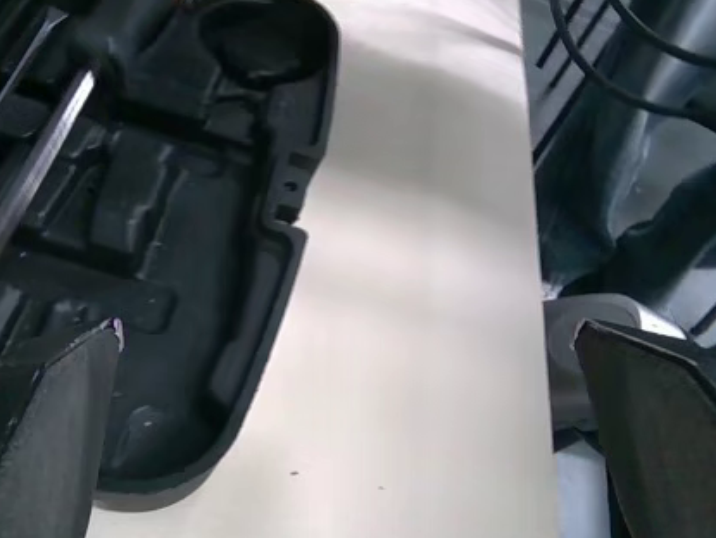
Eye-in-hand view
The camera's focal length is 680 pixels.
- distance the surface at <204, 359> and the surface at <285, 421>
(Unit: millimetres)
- Close to 34 mm.
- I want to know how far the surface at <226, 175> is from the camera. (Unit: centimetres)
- Approximately 26.6 cm.
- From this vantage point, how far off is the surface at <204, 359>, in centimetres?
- I'd estimate 21.3 cm.
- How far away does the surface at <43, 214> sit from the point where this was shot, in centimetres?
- Somewhere near 22.1 cm.
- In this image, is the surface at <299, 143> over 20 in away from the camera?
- No
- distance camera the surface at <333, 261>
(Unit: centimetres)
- Estimated at 26.6 cm.
